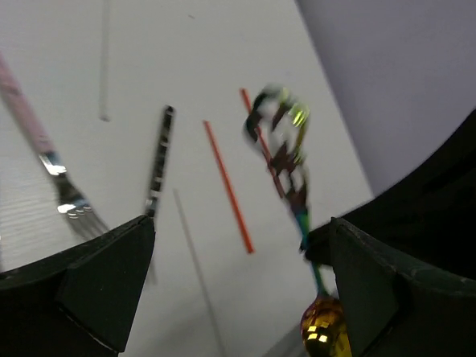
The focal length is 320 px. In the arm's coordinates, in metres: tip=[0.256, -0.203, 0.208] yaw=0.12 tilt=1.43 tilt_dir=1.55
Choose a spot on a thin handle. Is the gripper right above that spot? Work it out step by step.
Thin handle: pixel (17, 102)
Going straight down, the gripper lands at: (87, 281)
Gap right in the picture: about -0.097 m
Gap up in the picture: about 0.141 m
Picture right, in the arm's axes = (cos(yaw), sin(yaw)) = (cos(0.12), sin(0.12)) = (0.993, 0.120)
Picture up, in the arm's axes = (-sin(yaw), cos(yaw)) = (-0.120, 0.993)
Move = gap right * picture right + gap up * picture up = -0.097 * (0.993, 0.120) + 0.141 * (-0.120, 0.993) = (-0.113, 0.128) m
Goal = tip + move = (0.256, -0.203) + (-0.113, 0.128) = (0.143, -0.075) m
Distance to move = sqrt((-0.113)^2 + 0.128^2) = 0.171 m
Lined up (within 0.02 m)? 0.171 >= 0.02, so no
